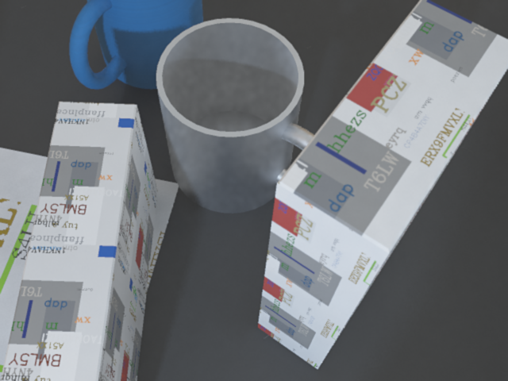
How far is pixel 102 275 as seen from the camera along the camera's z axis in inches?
10.04

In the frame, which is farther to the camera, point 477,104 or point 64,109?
point 64,109

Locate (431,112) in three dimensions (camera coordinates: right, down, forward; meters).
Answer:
(0.059, -0.026, 0.202)

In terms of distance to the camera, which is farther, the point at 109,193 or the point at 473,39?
the point at 109,193

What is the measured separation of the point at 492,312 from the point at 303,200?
215 millimetres

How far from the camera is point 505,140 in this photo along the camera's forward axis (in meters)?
0.404

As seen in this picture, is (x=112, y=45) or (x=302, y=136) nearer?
(x=302, y=136)

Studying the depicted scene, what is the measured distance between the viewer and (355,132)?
7.76 inches

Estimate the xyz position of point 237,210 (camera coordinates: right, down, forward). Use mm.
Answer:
(-10, 12, 372)

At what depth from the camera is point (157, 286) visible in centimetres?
35.1

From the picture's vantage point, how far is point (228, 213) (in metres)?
0.374

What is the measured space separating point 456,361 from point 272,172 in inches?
5.74

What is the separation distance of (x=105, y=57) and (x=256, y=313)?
0.199m

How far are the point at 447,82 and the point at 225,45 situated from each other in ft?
0.550

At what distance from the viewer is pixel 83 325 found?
245mm

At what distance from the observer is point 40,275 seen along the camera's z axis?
0.254 m

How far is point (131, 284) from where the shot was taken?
299 millimetres

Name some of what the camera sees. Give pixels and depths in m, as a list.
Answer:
- mug (231, 97): 0.390 m
